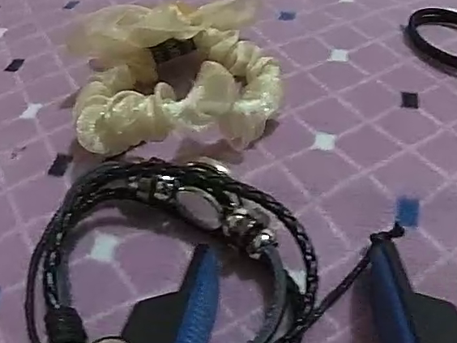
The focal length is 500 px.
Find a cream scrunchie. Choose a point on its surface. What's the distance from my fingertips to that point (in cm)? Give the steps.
Where the fingertips would meet: at (292, 274), depth: about 12.9 cm
Cream scrunchie: at (116, 119), depth: about 12.7 cm
Forward = object depth - fingertip depth = 12.7 - 12.9 = -0.2 cm
Right of the fingertips: about -4.6 cm
Down from the fingertips: about -4.1 cm
Distance = sqrt(forward^2 + right^2 + down^2) = sqrt((-0.2)^2 + (-4.6)^2 + (-4.1)^2) = 6.2 cm
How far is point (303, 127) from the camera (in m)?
0.161
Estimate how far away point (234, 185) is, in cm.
12.7
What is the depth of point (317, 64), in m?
0.189
